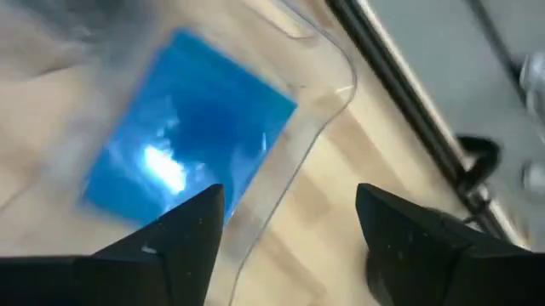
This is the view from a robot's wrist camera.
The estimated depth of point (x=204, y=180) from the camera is 11 inches.
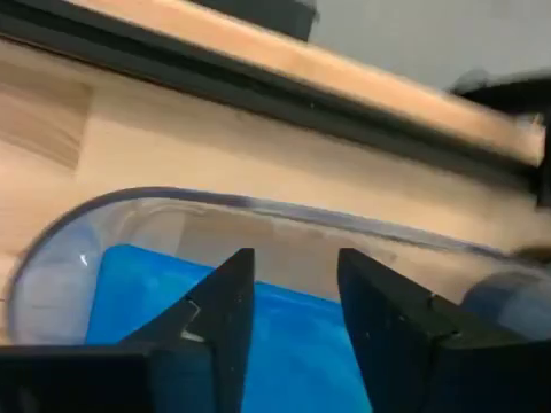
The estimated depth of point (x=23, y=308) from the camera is 7 inches.
